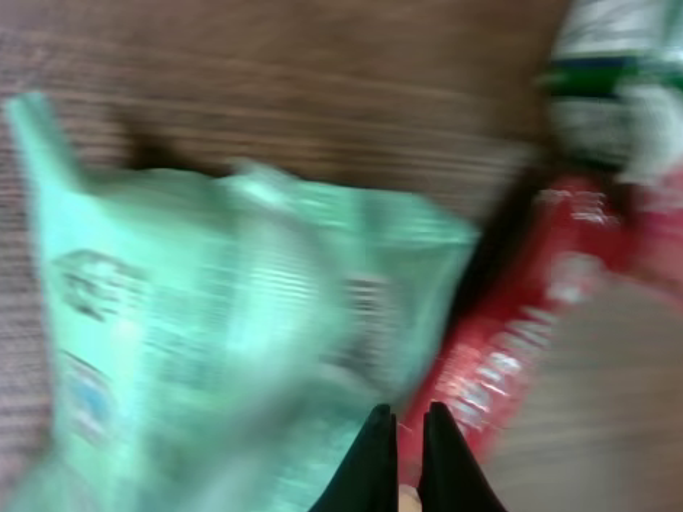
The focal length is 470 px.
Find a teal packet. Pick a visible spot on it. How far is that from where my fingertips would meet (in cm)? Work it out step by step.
Where the fingertips would meet: at (408, 428), depth ≈ 9.5 cm
Teal packet: at (248, 289), depth ≈ 9.1 cm
Forward = object depth - fingertip depth = 9.1 - 9.5 = -0.4 cm
Right of the fingertips ≈ -3.1 cm
Down from the fingertips ≈ -2.8 cm
Total distance = √(forward² + right² + down²) = √((-0.4)² + (-3.1)² + (-2.8)²) = 4.2 cm
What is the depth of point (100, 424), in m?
0.092
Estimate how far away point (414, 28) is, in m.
0.098
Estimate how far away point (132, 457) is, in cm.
9.5
